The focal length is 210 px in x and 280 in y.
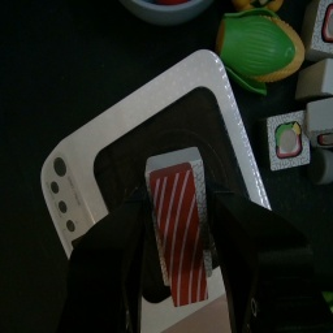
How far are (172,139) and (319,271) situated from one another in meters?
0.188

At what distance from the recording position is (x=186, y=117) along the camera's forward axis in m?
0.175

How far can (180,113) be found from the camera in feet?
0.573

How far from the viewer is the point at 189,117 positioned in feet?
0.574

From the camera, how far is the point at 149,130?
0.576 ft

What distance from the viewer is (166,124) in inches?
6.91

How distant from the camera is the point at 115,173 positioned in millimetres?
178

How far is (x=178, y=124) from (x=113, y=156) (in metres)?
0.060

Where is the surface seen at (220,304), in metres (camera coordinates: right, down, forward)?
(0.054, 0.107, 0.208)

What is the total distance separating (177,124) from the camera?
17.6 cm

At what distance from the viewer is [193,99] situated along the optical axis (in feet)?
0.569

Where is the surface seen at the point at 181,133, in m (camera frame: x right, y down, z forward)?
(0.012, -0.021, 0.176)
